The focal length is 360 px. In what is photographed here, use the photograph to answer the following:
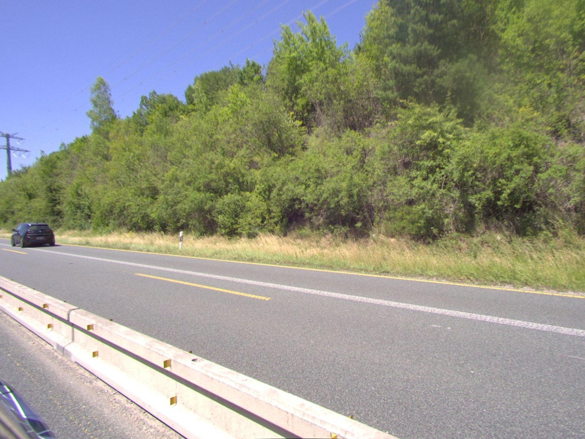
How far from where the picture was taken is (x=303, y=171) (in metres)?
17.9

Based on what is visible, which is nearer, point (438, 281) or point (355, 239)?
point (438, 281)

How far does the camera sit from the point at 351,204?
1409 centimetres

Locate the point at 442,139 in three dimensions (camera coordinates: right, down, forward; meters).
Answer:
(5.37, -2.78, 12.91)

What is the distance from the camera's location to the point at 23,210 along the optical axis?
52.3 meters

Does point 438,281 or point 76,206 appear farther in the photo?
point 76,206

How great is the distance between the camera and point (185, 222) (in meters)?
23.0

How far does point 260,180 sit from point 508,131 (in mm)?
10636

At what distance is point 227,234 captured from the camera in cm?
1984

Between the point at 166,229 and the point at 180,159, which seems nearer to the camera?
the point at 166,229

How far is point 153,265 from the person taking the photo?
516 inches

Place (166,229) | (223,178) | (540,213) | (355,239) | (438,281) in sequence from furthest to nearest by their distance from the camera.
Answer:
(166,229)
(223,178)
(355,239)
(540,213)
(438,281)

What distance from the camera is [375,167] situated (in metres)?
14.6

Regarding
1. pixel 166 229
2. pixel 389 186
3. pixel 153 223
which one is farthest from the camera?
pixel 153 223

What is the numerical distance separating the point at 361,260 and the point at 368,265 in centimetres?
57

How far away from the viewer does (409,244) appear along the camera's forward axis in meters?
12.9

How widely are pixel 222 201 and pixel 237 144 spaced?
547 centimetres

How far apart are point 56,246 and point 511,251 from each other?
24.6 m

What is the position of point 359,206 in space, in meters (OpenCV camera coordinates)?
(2.63, -0.48, 14.29)

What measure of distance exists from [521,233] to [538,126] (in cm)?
442

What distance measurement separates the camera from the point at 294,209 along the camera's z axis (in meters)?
17.3

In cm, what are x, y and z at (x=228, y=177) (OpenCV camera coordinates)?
(-402, -257, 2312)

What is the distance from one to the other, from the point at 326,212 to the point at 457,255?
613 centimetres
